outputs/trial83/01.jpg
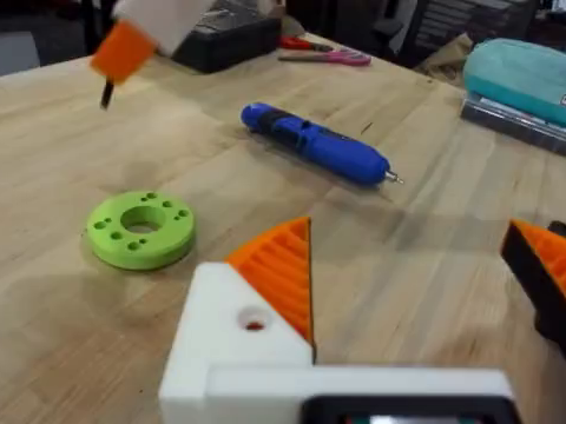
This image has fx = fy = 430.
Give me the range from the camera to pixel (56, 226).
About 15.4 inches.
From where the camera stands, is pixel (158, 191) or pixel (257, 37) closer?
Pixel (158, 191).
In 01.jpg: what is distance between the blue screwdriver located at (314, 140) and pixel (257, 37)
About 14.1 inches.
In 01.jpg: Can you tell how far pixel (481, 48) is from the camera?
About 28.8 inches.
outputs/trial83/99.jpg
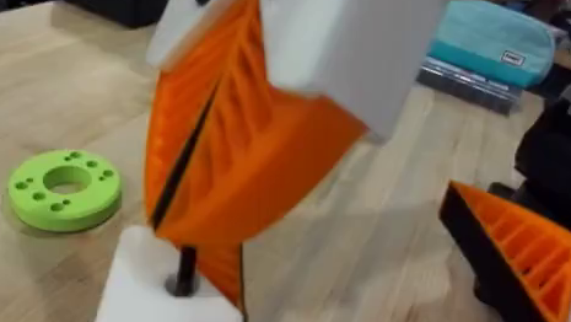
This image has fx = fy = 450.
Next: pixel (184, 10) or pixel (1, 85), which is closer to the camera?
Pixel (184, 10).
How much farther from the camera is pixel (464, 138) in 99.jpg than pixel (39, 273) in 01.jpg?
12.0 inches.
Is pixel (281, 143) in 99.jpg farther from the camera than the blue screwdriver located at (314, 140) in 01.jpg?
No.
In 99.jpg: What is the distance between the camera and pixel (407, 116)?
About 26.2 inches.
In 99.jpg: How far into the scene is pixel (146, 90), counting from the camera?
About 21.5 inches.
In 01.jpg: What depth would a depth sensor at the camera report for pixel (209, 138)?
About 21.7 inches.
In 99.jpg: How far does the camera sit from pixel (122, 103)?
About 20.1 inches.
